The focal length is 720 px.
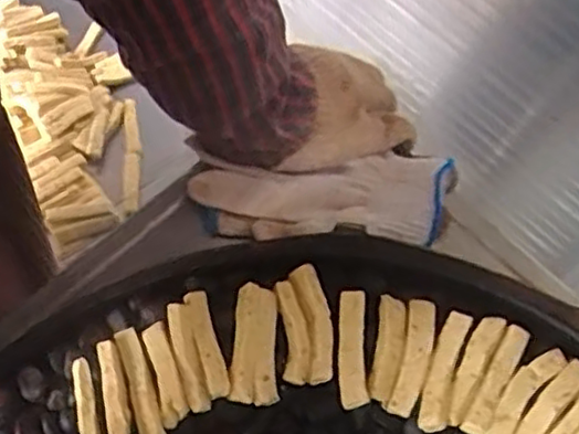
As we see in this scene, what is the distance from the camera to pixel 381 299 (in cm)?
46.4

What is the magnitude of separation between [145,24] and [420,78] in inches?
22.73

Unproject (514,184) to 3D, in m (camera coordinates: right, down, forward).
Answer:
(0.273, -0.035, 0.937)

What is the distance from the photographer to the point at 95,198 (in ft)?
2.574

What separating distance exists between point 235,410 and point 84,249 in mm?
369

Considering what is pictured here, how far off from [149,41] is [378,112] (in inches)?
7.42

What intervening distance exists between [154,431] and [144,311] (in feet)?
0.257

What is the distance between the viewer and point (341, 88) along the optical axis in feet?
1.783

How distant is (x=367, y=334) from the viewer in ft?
1.490

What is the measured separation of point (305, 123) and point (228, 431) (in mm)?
217

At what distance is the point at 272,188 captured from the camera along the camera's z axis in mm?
533

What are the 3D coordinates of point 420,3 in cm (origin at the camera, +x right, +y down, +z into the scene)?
(14.2, -23.4, 87.0)

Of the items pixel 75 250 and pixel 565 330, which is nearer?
pixel 565 330

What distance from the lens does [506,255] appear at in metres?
0.535

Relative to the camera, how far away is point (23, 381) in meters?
0.432

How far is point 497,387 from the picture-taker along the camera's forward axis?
441 mm

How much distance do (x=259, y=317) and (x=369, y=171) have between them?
15.4 centimetres

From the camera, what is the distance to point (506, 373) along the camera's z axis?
1.465ft

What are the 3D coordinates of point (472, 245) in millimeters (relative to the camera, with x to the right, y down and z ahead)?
(132, 23, 549)
